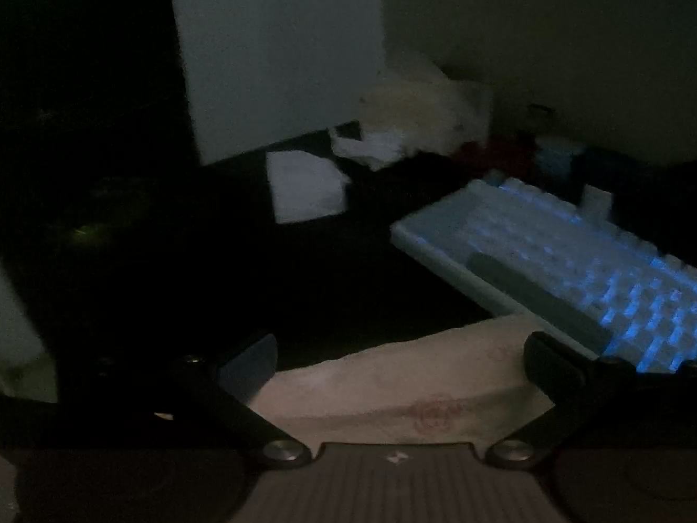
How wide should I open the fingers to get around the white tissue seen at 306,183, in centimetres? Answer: It's about 7.8 centimetres across.
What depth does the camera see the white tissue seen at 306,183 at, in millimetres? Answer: Looks like 387 millimetres.
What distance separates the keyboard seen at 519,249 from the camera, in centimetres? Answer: I'd estimate 29.4 centimetres.
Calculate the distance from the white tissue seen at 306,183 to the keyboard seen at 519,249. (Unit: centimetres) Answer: approx 21.6 centimetres
